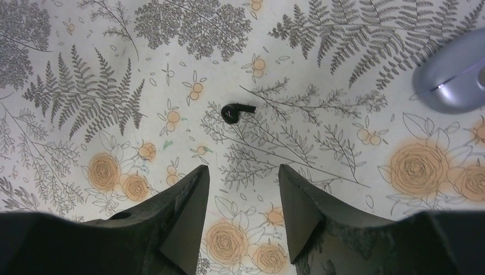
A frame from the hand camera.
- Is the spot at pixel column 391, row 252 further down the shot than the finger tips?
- Yes
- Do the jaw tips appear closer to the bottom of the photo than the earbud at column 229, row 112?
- Yes
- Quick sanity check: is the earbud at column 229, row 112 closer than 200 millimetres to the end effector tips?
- Yes
